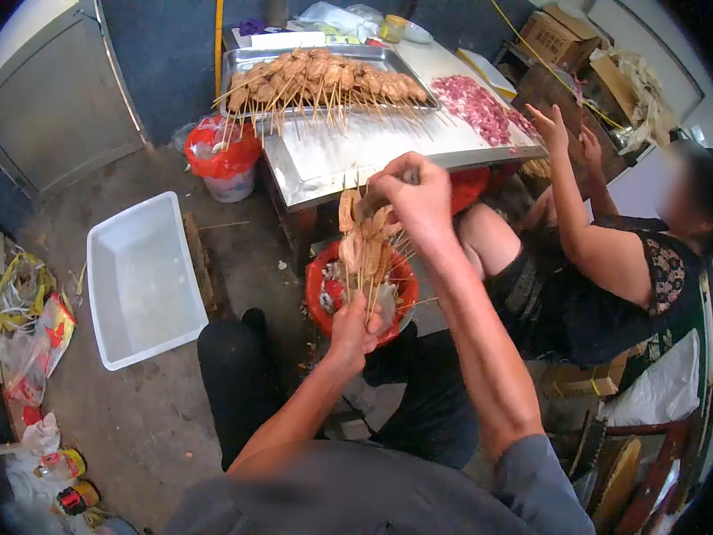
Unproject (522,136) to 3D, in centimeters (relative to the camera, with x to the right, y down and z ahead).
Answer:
(51.8, -40.5, 66.2)

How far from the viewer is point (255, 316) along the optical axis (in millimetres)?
781

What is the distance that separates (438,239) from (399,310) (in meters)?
0.409

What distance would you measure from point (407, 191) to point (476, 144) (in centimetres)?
44.2

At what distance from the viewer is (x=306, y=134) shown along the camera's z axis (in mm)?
461

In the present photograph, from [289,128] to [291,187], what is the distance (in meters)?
0.145

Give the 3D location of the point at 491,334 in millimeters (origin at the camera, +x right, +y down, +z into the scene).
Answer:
(142, 69, 254)

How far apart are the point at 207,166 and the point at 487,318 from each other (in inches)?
30.25

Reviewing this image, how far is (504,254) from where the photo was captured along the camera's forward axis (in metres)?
0.628

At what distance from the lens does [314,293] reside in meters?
0.621

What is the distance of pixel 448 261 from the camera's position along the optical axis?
263mm

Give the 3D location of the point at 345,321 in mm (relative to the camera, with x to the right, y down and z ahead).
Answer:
(-15, 80, 399)

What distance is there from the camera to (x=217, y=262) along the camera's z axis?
2.819 ft

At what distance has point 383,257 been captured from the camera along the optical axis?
43.8cm

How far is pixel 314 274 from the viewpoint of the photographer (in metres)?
0.625

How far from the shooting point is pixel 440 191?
0.277 m

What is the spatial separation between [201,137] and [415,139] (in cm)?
67.4
